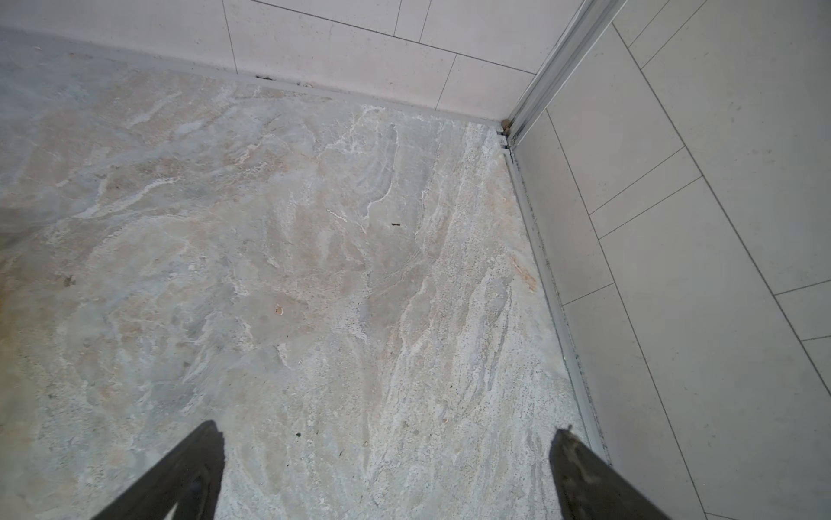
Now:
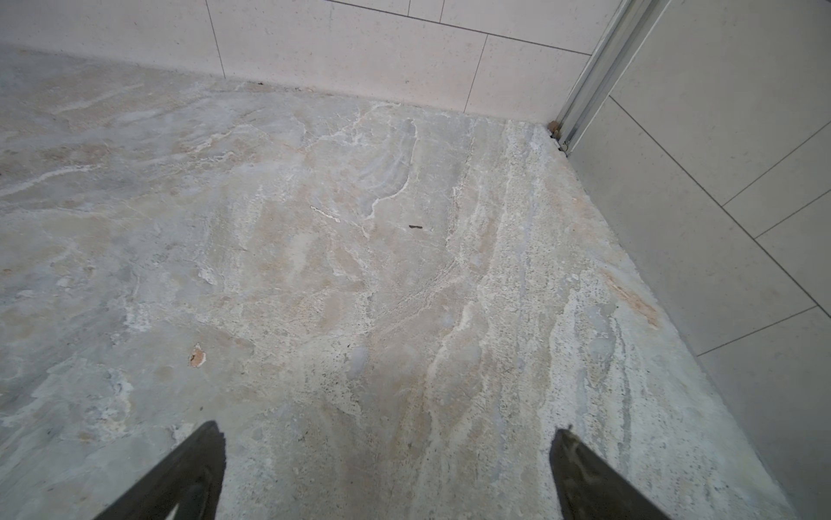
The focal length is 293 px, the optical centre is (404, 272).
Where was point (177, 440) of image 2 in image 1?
[279, 350]
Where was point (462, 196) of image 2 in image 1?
[427, 199]
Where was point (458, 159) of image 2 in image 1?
[428, 165]
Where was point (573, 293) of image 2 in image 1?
[489, 270]
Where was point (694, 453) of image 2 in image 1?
[531, 356]
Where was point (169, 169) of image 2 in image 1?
[227, 180]
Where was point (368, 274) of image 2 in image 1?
[367, 259]
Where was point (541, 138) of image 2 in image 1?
[491, 141]
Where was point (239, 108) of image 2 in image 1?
[261, 117]
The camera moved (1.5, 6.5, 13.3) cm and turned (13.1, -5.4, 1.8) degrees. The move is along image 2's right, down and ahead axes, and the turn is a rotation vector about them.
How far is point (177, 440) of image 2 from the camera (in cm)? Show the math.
In image 1: (279, 350)
Lens distortion: small, but non-square pixels can throw off triangulation
Estimated depth ≈ 13.7 cm
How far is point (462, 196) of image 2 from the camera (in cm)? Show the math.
In image 1: (427, 199)
Lens distortion: small
Corrected for the turn = (427, 199) rotated by (-13.1, 5.4, -1.8) degrees = (453, 266)
Disparity in y = 266 - 196 = 70 px
Pixels from centre = 266 - 272 = -6 px
Depth = (focal length · move down - pixels from centre · move ahead) / disparity = (293 · 6.5 - (-6) · 13.3) / 70 = (1904.5 - (-79.8)) / 70 = 1984.3 / 70 = 28.3 cm
